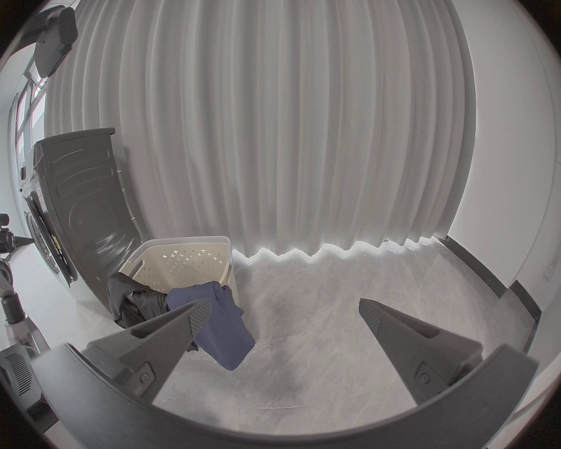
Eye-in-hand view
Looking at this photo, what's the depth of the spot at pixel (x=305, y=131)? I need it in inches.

Approximately 26.5 in

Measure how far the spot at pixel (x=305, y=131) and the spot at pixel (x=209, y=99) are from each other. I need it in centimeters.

Approximately 46.9 cm

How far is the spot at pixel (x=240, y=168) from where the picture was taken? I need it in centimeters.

Approximately 69.5 cm

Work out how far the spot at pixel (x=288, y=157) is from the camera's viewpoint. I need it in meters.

Approximately 0.707 m

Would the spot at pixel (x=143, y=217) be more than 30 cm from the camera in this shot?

Yes

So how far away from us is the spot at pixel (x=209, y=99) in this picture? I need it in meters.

Approximately 0.564 m

